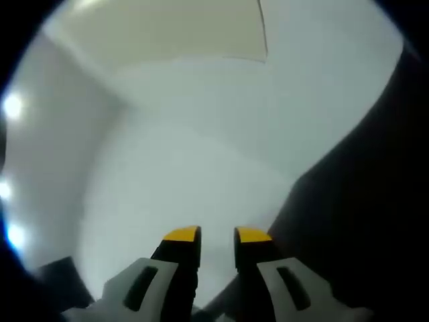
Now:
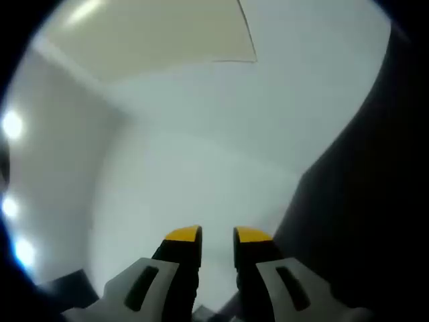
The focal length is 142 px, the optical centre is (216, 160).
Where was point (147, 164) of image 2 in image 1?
[143, 155]
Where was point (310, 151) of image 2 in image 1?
[309, 155]
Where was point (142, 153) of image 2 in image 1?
[138, 144]
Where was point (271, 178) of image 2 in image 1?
[267, 178]
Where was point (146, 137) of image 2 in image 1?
[143, 128]
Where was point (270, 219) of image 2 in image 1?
[263, 219]
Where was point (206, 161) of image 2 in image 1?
[202, 156]
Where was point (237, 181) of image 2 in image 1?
[232, 179]
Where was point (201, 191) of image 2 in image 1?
[195, 186]
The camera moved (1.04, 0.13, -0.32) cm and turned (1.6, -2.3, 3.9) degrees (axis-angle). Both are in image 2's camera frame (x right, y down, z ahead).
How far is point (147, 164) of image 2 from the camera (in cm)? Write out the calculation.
In image 1: (143, 155)
Lens distortion: too large to triangulate
Depth ~ 89.6 cm
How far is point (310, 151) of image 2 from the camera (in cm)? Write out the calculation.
In image 1: (309, 155)
Lens distortion: too large to triangulate
Depth ~ 30.2 cm
